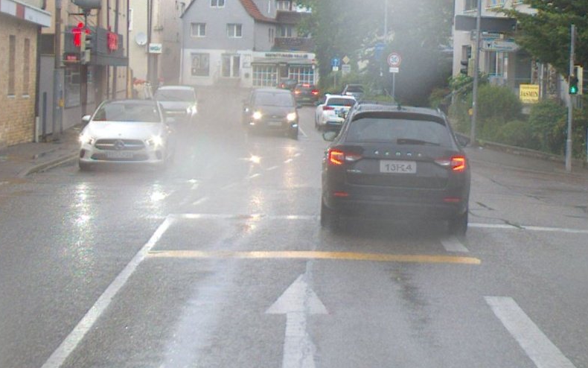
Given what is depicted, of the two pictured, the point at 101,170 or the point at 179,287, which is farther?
the point at 101,170

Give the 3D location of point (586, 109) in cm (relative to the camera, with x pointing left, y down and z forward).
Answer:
(-949, -230, 3839)

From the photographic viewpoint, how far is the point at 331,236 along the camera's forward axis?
13574mm

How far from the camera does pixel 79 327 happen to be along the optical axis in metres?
8.24

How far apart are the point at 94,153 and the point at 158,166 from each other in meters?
1.48

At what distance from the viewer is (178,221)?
1502 cm

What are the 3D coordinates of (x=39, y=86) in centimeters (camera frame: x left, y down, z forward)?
(726, -269, 3506)

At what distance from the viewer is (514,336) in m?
8.00

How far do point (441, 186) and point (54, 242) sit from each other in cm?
422

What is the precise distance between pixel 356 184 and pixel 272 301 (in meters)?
4.13

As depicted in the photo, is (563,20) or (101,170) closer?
(101,170)

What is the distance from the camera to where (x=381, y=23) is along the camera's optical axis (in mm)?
69852

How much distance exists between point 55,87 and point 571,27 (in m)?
17.6

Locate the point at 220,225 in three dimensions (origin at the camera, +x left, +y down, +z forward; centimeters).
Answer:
(88, 47, 1479)

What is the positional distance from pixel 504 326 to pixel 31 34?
27190 mm

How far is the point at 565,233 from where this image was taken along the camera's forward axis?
1527 centimetres

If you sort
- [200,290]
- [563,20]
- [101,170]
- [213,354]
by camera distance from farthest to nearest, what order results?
[563,20] > [101,170] > [200,290] > [213,354]

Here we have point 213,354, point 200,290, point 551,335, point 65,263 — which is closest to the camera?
point 213,354

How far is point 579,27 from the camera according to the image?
123 feet

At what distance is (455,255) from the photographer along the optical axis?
41.9 feet

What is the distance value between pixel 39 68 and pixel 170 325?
27.8 metres

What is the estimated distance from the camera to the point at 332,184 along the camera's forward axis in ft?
43.6

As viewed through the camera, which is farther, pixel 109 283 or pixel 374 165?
pixel 374 165
